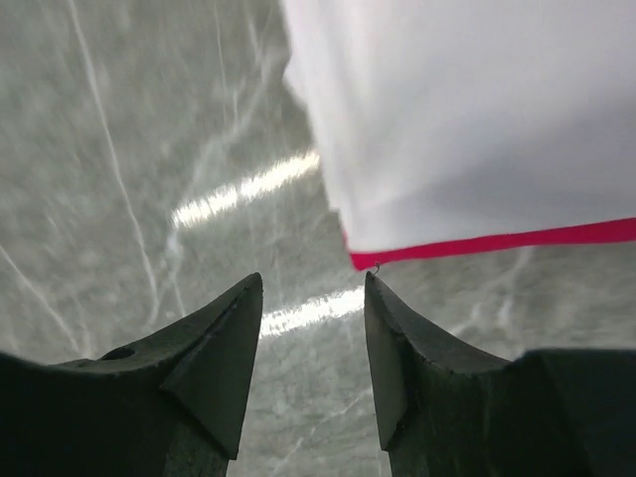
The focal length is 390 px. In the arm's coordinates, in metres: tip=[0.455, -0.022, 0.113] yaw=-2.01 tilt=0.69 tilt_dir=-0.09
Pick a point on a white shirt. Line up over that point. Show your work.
White shirt: pixel (467, 110)
Going straight down, the gripper lands at: (347, 247)
Offset right in the image ≈ 0.053 m
Offset up in the image ≈ 0.067 m
Image right, in the arm's axes = (cos(yaw), sin(yaw)) = (cos(-2.01), sin(-2.01)) = (-0.425, -0.905)
Image up, in the arm's axes = (-sin(yaw), cos(yaw)) = (0.905, -0.425)
Move = offset right × image right + offset up × image up = 0.053 × (-0.425, -0.905) + 0.067 × (0.905, -0.425) = (0.038, -0.076) m
Target = tip + move = (0.455, -0.022) + (0.038, -0.076) = (0.493, -0.098) m
Distance to move = √(0.038² + (-0.076)²) = 0.085 m
Lined up already (within 0.02 m)? 0.085 ≥ 0.02, so no
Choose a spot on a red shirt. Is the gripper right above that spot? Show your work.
Red shirt: pixel (498, 244)
Going straight down, the gripper lands at: (347, 247)
Offset right in the image ≈ 0.075 m
Offset up in the image ≈ 0.002 m
Image right, in the arm's axes = (cos(yaw), sin(yaw)) = (cos(-2.01), sin(-2.01)) = (-0.425, -0.905)
Image up, in the arm's axes = (-sin(yaw), cos(yaw)) = (0.905, -0.425)
Move = offset right × image right + offset up × image up = 0.075 × (-0.425, -0.905) + 0.002 × (0.905, -0.425) = (-0.030, -0.069) m
Target = tip + move = (0.455, -0.022) + (-0.030, -0.069) = (0.425, -0.091) m
Distance to move = √((-0.030)² + (-0.069)²) = 0.075 m
Lined up (within 0.02 m)? 0.075 ≥ 0.02, so no
